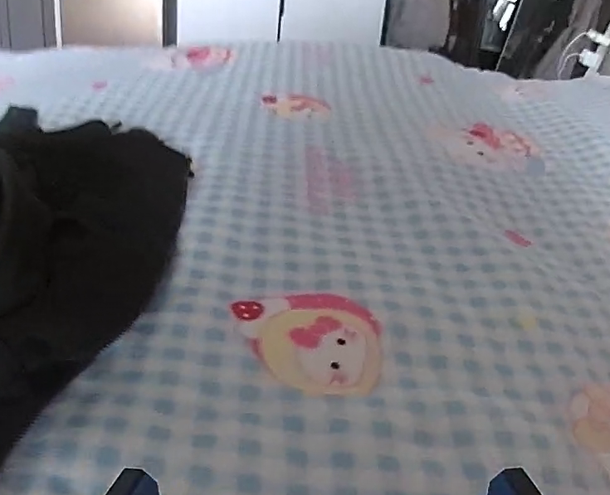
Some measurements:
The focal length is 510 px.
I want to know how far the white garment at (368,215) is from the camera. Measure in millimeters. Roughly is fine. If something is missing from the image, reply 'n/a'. n/a
